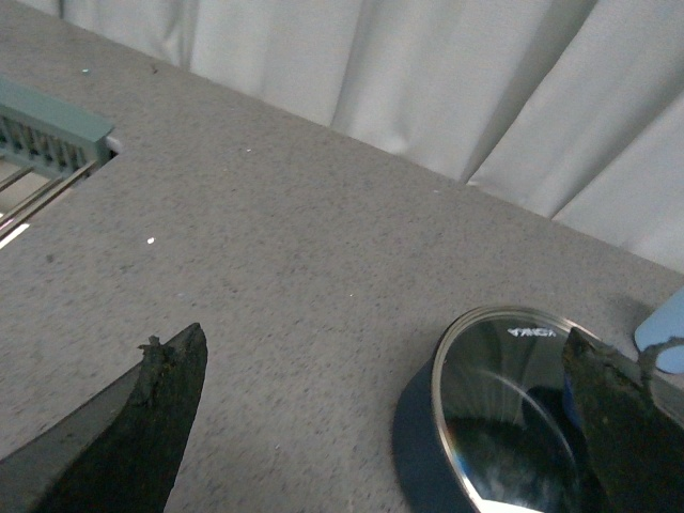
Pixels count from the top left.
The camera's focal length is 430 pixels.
Relative to the camera, pixel (232, 442) sits at a depth of 27.7 cm.
In the comparison between pixel (42, 401) and pixel (165, 125), the closer to the camera is pixel (42, 401).
Pixel (429, 317) sits 39.8 cm from the camera.
